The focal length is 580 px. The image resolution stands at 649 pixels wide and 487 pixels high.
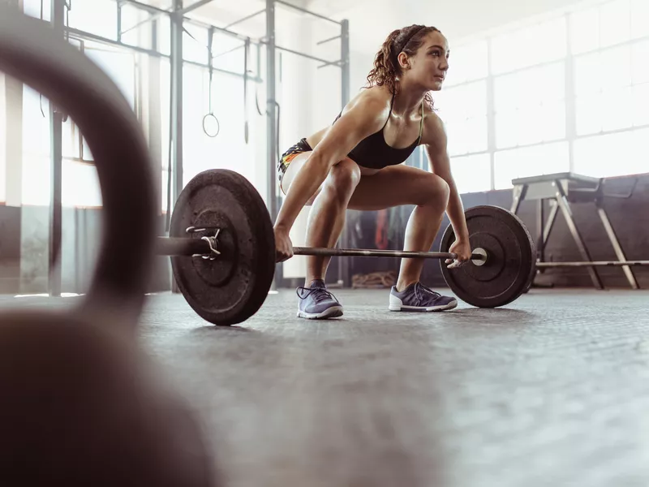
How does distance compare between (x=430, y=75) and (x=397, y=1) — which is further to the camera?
(x=397, y=1)

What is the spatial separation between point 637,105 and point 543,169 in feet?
3.35

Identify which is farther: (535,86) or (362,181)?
(535,86)

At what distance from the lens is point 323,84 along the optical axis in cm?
609

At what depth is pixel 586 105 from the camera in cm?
580

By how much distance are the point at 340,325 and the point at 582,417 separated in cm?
91

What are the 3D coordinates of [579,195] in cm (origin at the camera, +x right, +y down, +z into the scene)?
(188, -36, 428)

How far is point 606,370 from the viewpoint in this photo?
2.33ft

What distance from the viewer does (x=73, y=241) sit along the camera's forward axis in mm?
4355

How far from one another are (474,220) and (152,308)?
1.20m

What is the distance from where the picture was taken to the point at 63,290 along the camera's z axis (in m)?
4.28

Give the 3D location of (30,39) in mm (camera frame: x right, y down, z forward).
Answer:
(-239, -165, 471)

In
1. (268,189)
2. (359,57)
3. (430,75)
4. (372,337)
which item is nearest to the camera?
(372,337)

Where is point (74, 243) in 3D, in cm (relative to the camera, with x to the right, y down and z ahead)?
(-188, 0, 436)

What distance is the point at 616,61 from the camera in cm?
562

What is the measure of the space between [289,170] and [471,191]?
5.11 metres

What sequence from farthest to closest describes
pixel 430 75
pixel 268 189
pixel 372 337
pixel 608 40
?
pixel 608 40
pixel 268 189
pixel 430 75
pixel 372 337

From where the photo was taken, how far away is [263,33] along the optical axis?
6125mm

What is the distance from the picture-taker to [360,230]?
18.6 ft

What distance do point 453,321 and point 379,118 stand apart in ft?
1.91

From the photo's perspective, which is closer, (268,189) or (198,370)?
(198,370)

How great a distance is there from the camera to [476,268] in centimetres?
199

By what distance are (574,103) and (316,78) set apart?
2.63 m
